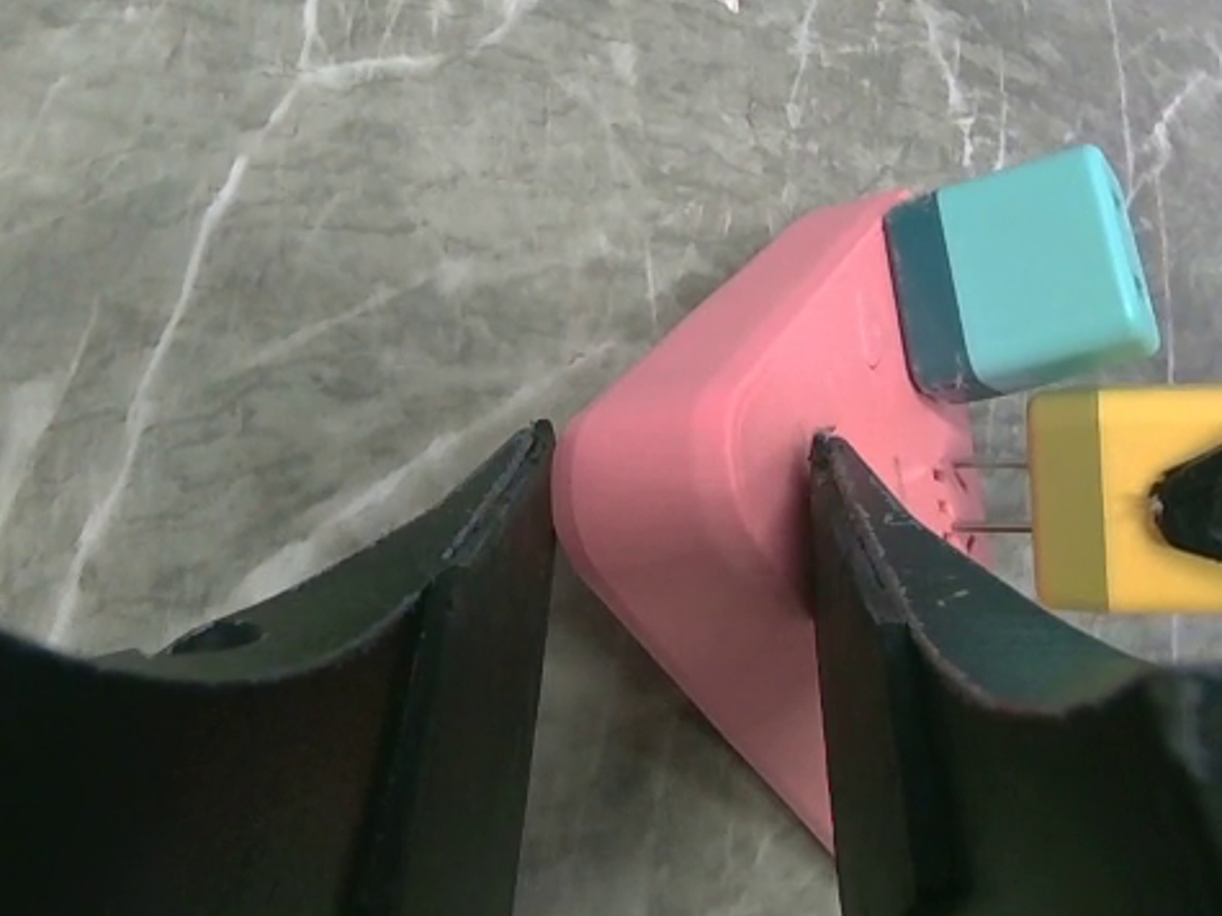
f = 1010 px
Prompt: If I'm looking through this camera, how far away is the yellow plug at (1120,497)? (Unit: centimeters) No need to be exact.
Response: 18 cm.

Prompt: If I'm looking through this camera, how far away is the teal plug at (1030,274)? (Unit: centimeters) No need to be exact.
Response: 19 cm.

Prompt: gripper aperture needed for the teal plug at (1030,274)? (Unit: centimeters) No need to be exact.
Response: 5 cm.

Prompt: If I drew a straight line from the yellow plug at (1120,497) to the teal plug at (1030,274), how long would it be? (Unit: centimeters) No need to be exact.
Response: 4 cm.

